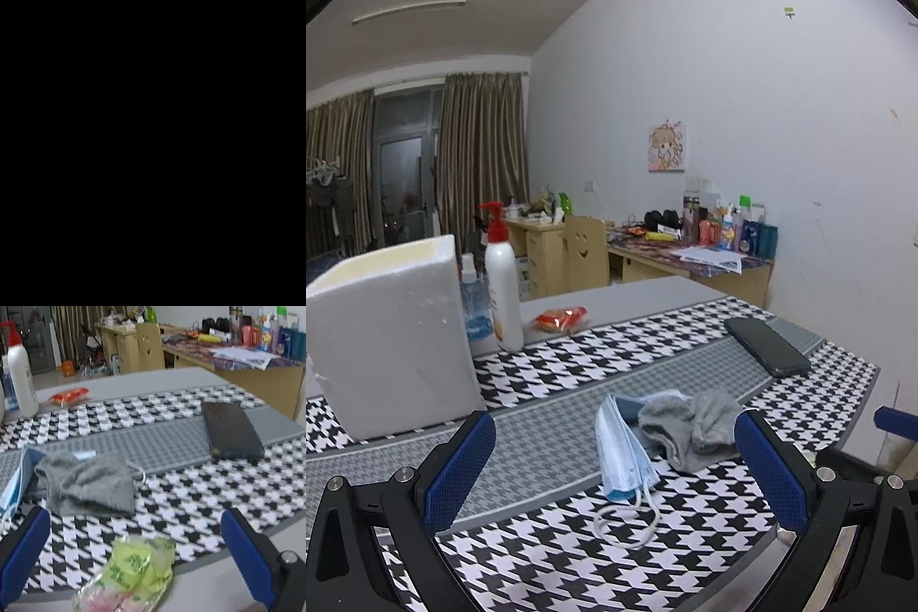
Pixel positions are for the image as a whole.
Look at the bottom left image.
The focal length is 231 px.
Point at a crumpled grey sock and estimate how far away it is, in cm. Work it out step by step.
Location: (88, 481)
Edge pixels: (85, 515), (86, 457)
Apparent span = sqrt((86 - 85)^2 + (515 - 457)^2) = 58 px
Physical span: about 5.9 cm
Depth = focal length * physical span / apparent span = 231 * 5.9 / 58 = 23.5 cm
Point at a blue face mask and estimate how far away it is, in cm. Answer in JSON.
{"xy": [16, 484], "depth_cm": 22.2}
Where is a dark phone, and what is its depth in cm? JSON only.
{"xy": [231, 431], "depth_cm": 31.3}
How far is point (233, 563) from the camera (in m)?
0.164
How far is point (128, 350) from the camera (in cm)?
177.6
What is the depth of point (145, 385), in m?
0.521
